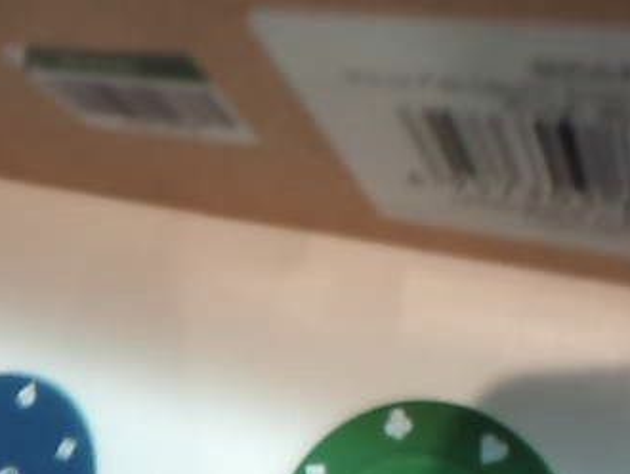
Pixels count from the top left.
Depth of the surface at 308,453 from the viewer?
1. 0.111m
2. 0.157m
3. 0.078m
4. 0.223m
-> 1
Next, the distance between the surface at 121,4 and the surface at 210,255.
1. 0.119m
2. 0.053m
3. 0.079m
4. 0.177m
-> 2
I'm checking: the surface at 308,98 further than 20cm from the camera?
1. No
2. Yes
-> 1
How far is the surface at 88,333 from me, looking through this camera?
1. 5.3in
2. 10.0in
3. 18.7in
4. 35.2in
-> 1
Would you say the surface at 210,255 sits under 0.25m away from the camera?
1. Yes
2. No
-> 1
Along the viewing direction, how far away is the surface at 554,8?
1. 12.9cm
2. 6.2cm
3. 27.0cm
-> 2
